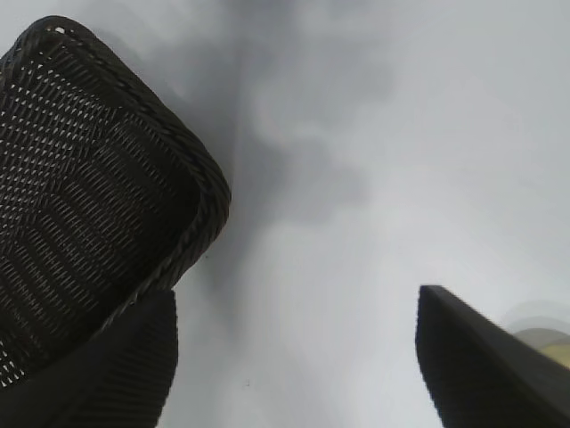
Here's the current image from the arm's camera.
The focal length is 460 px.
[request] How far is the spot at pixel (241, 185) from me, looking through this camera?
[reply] about 0.377 m
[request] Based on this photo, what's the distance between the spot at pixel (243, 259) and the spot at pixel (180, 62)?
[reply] about 0.183 m
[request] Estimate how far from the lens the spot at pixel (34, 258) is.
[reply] about 0.399 m
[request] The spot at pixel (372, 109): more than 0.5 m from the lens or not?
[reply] no
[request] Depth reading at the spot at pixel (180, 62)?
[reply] about 0.406 m
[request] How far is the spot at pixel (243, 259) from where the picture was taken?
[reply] about 0.369 m
